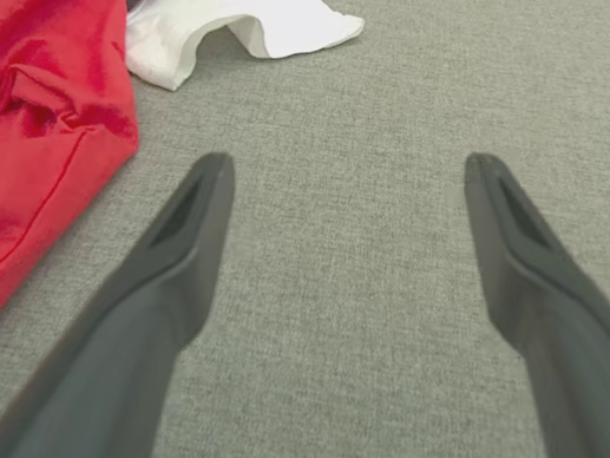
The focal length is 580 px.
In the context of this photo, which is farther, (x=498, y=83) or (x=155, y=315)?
(x=498, y=83)

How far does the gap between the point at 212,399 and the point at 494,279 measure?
0.11m

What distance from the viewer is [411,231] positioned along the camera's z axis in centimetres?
21.2

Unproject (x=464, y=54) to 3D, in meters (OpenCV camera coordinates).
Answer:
(0.082, -0.089, 0.283)

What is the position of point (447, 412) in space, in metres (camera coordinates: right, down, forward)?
(0.042, 0.054, 0.178)

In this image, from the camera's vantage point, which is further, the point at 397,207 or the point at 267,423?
the point at 397,207

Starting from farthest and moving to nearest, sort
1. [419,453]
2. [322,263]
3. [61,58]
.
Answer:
1. [61,58]
2. [322,263]
3. [419,453]

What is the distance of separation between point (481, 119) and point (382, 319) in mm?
111

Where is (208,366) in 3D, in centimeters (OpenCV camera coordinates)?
(-2.9, 4.1, 18.3)

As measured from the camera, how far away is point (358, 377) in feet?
0.60

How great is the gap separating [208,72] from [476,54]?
13.6 cm

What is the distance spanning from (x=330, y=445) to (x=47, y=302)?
9.8cm

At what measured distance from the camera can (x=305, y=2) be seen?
0.979 ft

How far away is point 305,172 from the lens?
0.742ft

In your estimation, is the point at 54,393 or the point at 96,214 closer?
the point at 54,393

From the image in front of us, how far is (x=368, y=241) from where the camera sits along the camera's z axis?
0.21 metres

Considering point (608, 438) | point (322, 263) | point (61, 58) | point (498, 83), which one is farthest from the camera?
point (498, 83)

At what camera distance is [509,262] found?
0.272 feet

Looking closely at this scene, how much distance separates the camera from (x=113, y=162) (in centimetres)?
21.5

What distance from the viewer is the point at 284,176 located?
22.5cm

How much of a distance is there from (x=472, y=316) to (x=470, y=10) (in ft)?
0.67

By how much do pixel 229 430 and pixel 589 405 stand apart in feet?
0.41

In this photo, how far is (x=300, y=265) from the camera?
0.20m
